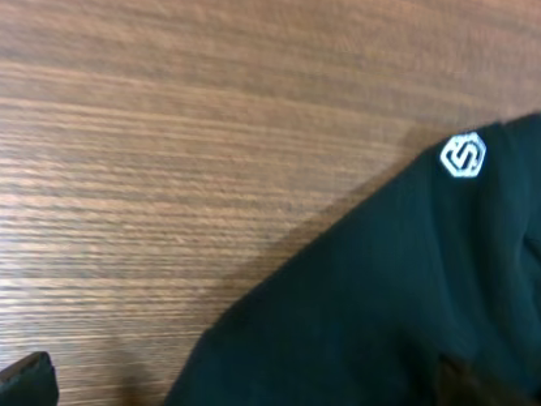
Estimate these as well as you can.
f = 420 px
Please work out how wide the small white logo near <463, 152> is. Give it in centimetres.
I'd say 2.0 centimetres.
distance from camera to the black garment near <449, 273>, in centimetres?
About 17.8 centimetres from the camera.
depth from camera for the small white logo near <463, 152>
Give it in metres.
The small white logo near <463, 152> sits about 0.186 metres away.
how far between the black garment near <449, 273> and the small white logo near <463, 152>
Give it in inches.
Best guess: 2.1 inches.
